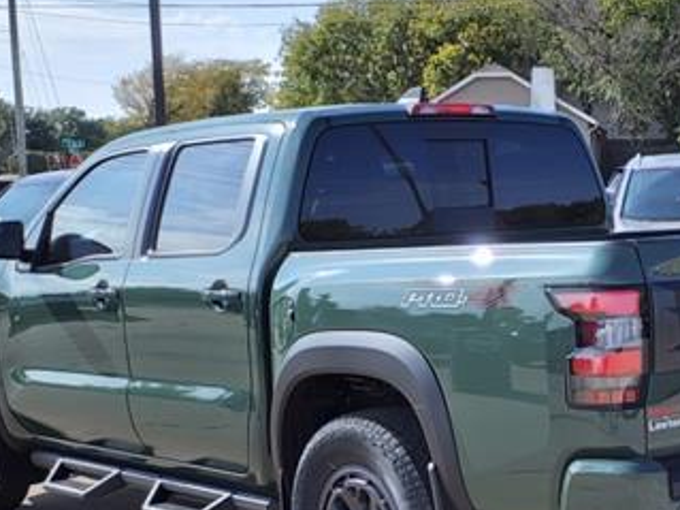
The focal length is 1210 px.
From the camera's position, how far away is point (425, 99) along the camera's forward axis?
17.2 ft

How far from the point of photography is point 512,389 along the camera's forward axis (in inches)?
143

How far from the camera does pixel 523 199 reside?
5.31m

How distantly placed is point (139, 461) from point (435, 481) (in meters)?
1.98

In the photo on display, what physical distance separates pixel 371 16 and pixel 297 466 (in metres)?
57.7

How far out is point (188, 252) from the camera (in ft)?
16.5

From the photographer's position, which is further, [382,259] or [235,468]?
[235,468]

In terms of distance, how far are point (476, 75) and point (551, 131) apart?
141 feet

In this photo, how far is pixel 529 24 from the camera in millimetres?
56177

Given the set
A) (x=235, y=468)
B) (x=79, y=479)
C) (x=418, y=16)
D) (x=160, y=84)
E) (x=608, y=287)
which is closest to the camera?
(x=608, y=287)

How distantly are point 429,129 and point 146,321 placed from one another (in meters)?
1.43

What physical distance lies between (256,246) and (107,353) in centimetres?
115

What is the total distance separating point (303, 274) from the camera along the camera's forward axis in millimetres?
4398

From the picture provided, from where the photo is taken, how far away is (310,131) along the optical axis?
4.72m

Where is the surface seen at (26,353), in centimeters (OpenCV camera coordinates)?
(-151, 48, 598)

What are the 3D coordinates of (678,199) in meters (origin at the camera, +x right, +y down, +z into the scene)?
(3.11, -0.51, 10.96)

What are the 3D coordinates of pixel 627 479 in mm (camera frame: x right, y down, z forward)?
(823, 640, 3391)

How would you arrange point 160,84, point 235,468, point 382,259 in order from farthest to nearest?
point 160,84, point 235,468, point 382,259

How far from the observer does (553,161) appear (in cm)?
547

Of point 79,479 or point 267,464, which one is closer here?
point 267,464

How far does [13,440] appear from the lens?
630 centimetres

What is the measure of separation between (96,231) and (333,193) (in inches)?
55.4

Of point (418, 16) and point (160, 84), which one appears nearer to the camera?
point (160, 84)
